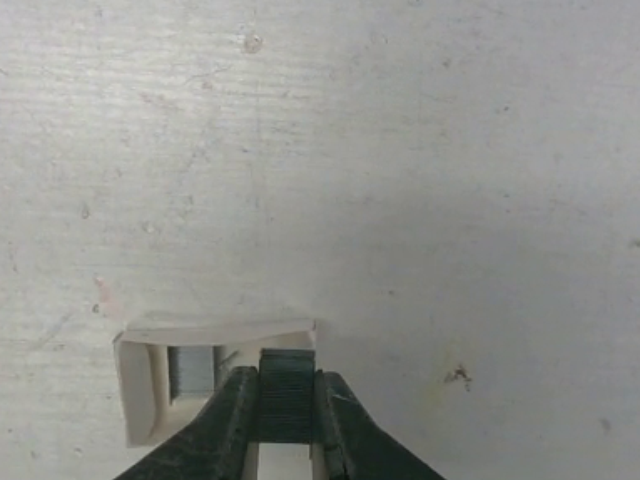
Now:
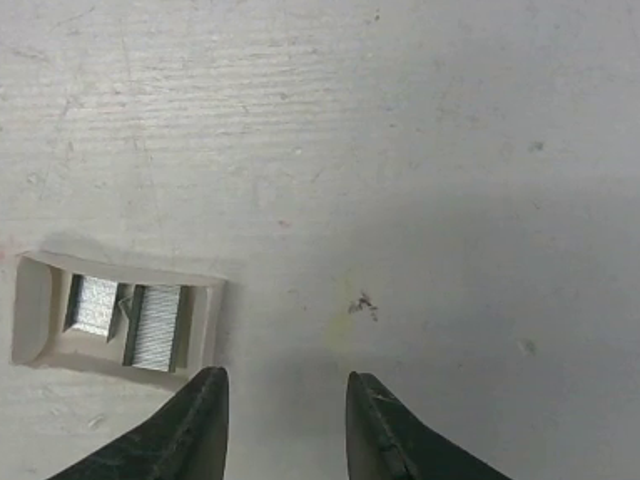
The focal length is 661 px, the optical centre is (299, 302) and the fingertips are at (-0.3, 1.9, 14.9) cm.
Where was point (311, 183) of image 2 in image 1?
[424, 257]
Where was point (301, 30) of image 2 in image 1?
[434, 112]
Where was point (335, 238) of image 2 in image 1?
[440, 311]
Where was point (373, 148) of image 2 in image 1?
[487, 230]
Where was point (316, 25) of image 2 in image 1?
[449, 109]
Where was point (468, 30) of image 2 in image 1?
[589, 130]
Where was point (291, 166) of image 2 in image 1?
[408, 239]
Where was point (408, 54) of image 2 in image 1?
[531, 146]
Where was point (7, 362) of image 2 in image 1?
[99, 407]
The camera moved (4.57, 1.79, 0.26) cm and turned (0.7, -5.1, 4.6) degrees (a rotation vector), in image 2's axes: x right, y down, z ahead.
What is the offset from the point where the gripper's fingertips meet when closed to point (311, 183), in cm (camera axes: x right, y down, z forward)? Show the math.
Same point in image 1: (424, 257)
Lens distortion: small
Corrected for the turn = (424, 257) rotated by (-0.7, 5.1, -4.6) degrees = (482, 252)
Shift in x = 482 − 311 = 171 px
Pixels from centre = 482 − 299 = 183 px
Depth = (focal length × move right − pixels from centre × move ahead) ÷ shift = (661 × 4.57 − 183 × 0.26) ÷ 171 = (3020.77 − 47.58) ÷ 171 = 2973.19 ÷ 171 = 17.4 cm
Right of the camera = (x − centre x) × depth ÷ focal length = (311 − 299) × 17.4 ÷ 661 = 0.3 cm
Down from the camera = (y − centre y) × depth ÷ focal length = (183 − 302) × 17.4 ÷ 661 = -3.1 cm
Offset = (right, down, depth) − fingertips = (0.3, -3.1, 17.4) − (-0.3, 1.9, 14.9) = (0.6, -5.0, 2.5) cm
Between the fingers? no
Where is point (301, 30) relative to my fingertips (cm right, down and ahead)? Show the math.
Same point in image 1: (434, 112)
Lens distortion: small
Corrected for the turn = (434, 112) rotated by (-0.7, 5.1, -4.6) degrees = (480, 104)
Shift in x = 480 − 301 = 179 px
Pixels from centre = 480 − 299 = 181 px
Depth = (focal length × move right − pixels from centre × move ahead) ÷ shift = (661 × 4.57 − 181 × 0.26) ÷ 179 = (3020.77 − 47.06) ÷ 179 = 2973.71 ÷ 179 = 16.6 cm
Right of the camera = (x − centre x) × depth ÷ focal length = (301 − 299) × 16.6 ÷ 661 = 0.1 cm
Down from the camera = (y − centre y) × depth ÷ focal length = (30 − 302) × 16.6 ÷ 661 = -6.8 cm
Offset = (right, down, depth) − fingertips = (0.1, -6.8, 16.6) − (-0.3, 1.9, 14.9) = (0.4, -8.7, 1.7) cm
Between the fingers? no
